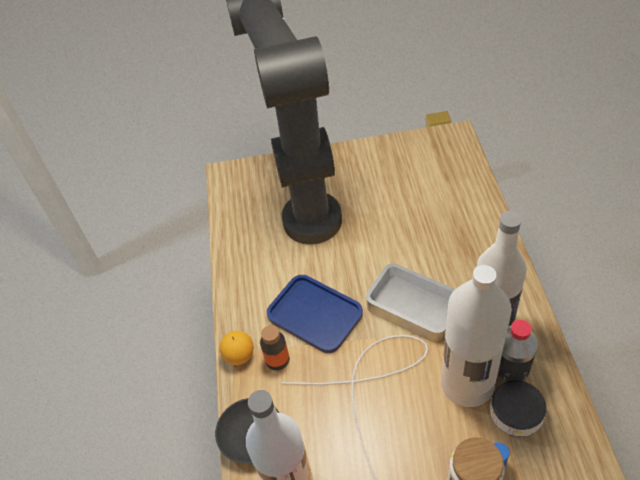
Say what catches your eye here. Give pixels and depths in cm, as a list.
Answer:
- can (518, 408): 108.0 cm

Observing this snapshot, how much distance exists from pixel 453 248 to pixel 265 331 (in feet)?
1.39

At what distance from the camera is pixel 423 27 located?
3.37 meters

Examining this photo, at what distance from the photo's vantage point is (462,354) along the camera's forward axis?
3.301 ft

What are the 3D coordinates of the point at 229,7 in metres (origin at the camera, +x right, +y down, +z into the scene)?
(-0.173, -0.445, 1.307)

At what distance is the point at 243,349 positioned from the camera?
118.1 centimetres

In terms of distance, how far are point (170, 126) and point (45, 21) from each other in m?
1.25

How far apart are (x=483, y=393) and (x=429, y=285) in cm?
23.9

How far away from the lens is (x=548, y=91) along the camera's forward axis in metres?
2.98

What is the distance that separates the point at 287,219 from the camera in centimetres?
137.9

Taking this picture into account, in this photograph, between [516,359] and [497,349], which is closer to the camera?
[497,349]

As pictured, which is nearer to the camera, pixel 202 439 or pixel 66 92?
pixel 202 439

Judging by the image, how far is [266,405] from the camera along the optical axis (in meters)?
0.83

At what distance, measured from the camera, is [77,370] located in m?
2.31

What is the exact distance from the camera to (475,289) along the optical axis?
924 millimetres

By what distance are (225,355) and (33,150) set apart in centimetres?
127.9

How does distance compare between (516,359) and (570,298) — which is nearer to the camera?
(516,359)

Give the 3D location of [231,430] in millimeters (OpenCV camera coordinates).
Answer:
(-147, 316, 1133)
